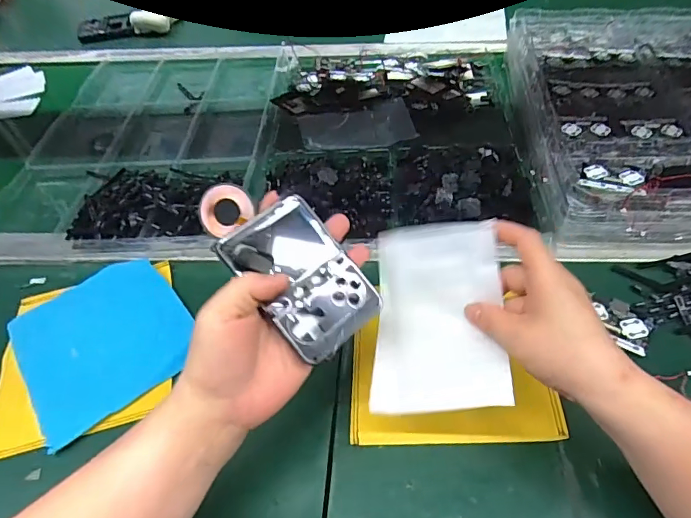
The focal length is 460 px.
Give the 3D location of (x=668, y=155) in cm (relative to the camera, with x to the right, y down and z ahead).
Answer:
(35.0, -11.2, 47.3)

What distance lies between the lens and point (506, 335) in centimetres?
31.4

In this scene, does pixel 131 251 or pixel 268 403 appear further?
pixel 131 251

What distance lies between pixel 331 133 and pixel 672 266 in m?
0.43

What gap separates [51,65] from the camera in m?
0.85

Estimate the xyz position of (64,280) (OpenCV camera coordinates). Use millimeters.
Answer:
(-306, 23, 531)

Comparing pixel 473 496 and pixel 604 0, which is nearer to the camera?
pixel 473 496

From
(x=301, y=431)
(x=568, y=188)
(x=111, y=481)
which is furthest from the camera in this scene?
(x=568, y=188)

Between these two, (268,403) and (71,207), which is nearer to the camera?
(268,403)

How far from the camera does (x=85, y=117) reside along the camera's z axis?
2.403ft

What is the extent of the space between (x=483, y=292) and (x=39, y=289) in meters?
0.47

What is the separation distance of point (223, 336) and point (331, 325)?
2.87 inches

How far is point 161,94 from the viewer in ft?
2.54

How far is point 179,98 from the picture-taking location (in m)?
0.77

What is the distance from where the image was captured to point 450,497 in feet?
1.11

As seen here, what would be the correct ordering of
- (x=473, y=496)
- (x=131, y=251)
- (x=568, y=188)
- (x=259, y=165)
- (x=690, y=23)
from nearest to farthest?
(x=473, y=496) < (x=568, y=188) < (x=131, y=251) < (x=259, y=165) < (x=690, y=23)

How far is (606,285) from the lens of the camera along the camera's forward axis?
0.43 m

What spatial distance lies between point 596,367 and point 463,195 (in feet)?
0.88

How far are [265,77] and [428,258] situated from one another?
0.54 metres

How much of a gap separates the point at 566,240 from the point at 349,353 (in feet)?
0.82

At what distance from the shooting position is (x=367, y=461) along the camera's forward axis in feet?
1.18

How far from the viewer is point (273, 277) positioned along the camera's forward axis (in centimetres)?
30.4

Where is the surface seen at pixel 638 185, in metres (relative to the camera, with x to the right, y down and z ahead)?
(0.297, -0.074, 0.444)
